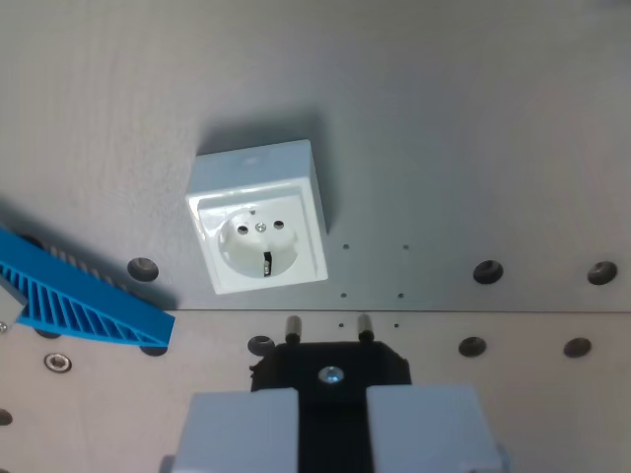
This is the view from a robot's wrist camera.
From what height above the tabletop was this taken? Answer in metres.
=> ~0.284 m
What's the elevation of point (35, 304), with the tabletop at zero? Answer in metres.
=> ~0.028 m
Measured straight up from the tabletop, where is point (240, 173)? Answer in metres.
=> ~0.027 m
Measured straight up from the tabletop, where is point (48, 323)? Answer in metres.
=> ~0.032 m
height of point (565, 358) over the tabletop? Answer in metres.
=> ~0.000 m
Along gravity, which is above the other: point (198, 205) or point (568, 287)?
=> point (198, 205)
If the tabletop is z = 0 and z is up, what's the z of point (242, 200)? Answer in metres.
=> ~0.043 m
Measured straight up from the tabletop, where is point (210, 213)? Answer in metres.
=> ~0.044 m
